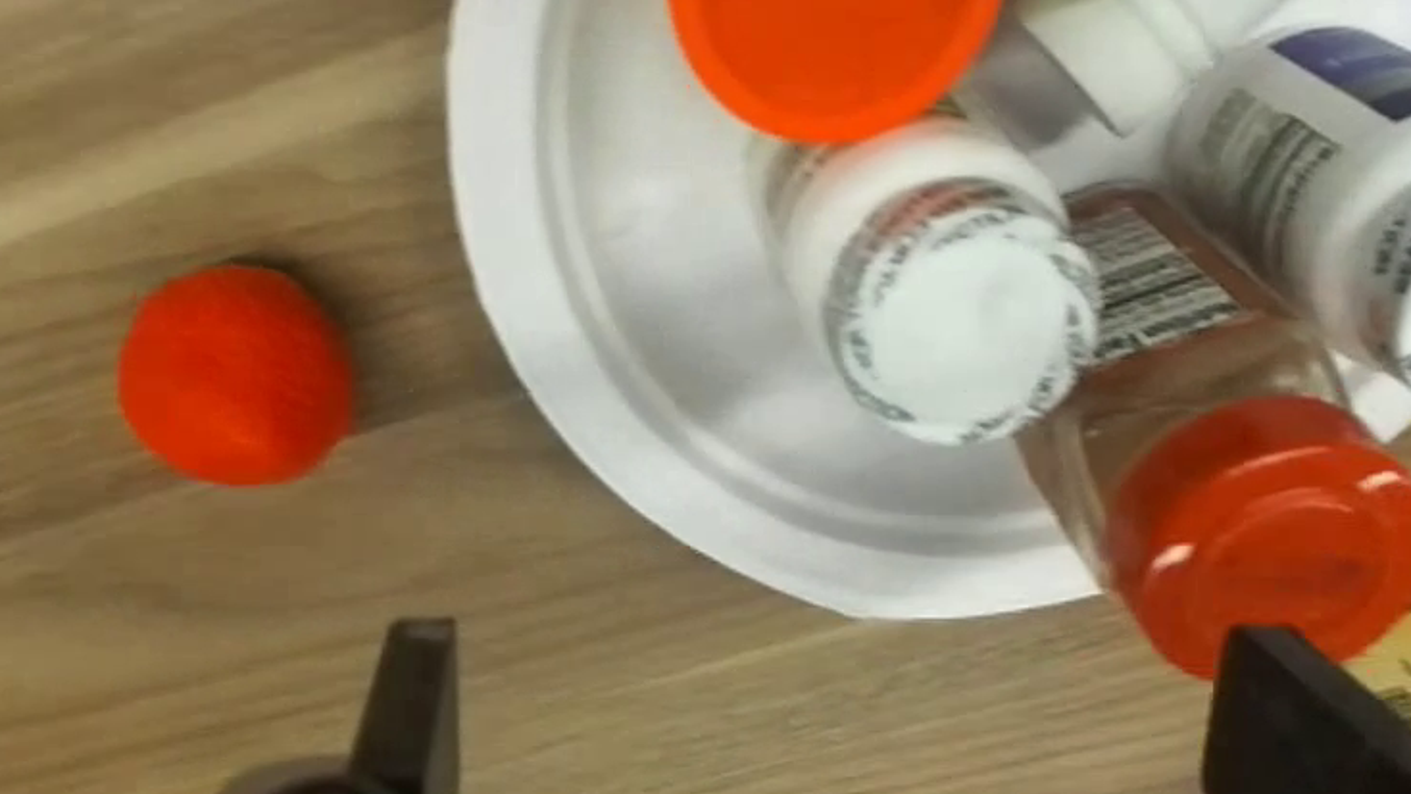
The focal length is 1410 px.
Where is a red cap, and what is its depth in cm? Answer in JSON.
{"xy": [1271, 539], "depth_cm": 20.3}
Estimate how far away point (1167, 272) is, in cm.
24.4
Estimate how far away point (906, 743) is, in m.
0.364
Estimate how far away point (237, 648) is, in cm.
34.2
